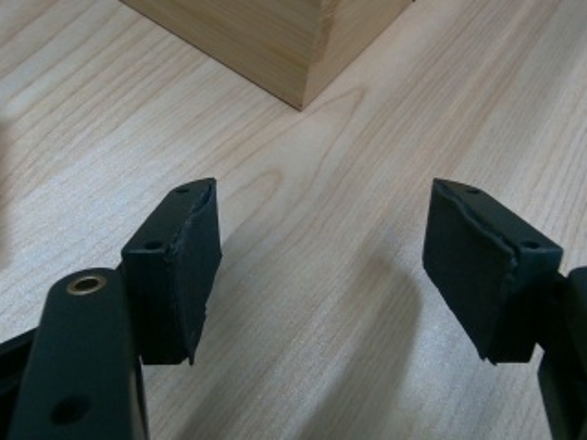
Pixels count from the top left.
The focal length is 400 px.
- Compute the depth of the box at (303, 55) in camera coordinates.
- 11.5 centimetres
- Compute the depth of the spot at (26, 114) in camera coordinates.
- 12.0 centimetres
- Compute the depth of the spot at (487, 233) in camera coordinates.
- 6.6 centimetres
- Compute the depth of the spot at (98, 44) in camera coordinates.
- 13.7 centimetres
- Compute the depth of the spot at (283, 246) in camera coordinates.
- 11.1 centimetres
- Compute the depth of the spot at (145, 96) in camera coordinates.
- 12.9 centimetres
